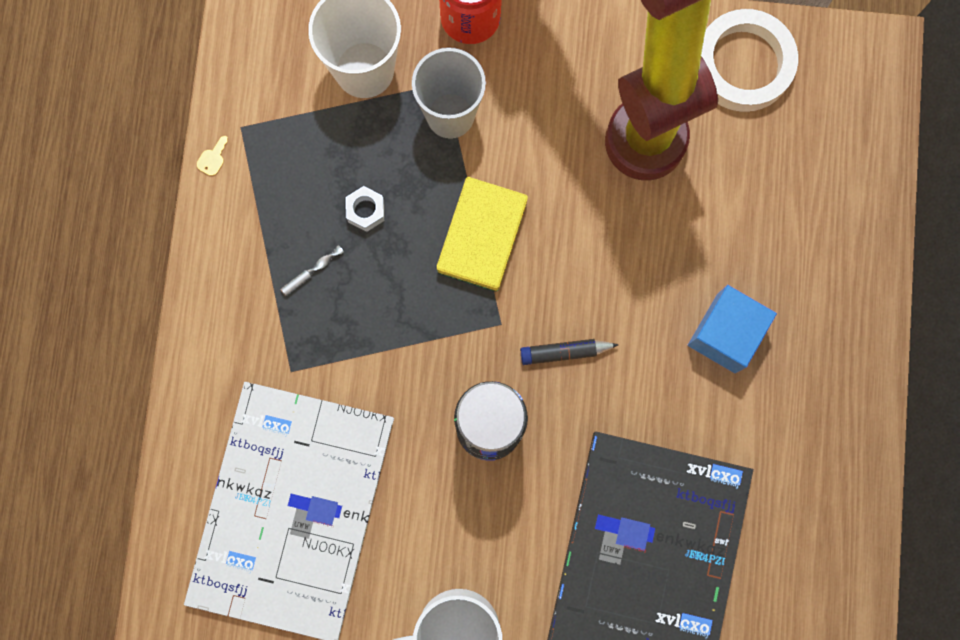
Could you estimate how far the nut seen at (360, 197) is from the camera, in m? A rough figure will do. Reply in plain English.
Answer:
In camera coordinates, the nut seen at (360, 197) has a depth of 1.3 m.
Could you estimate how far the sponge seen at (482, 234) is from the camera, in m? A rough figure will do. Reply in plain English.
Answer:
In camera coordinates, the sponge seen at (482, 234) has a depth of 1.3 m.
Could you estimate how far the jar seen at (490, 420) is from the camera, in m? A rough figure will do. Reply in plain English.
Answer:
In camera coordinates, the jar seen at (490, 420) has a depth of 1.1 m.
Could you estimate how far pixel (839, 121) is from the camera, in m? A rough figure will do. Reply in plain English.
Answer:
In camera coordinates, pixel (839, 121) has a depth of 1.3 m.
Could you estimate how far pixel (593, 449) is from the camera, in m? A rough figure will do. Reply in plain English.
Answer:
In camera coordinates, pixel (593, 449) has a depth of 1.2 m.
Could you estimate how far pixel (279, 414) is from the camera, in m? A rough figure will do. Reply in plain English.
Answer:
In camera coordinates, pixel (279, 414) has a depth of 1.2 m.
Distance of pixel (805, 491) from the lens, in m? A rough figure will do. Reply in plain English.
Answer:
Looking through the camera, pixel (805, 491) is about 1.3 m away.
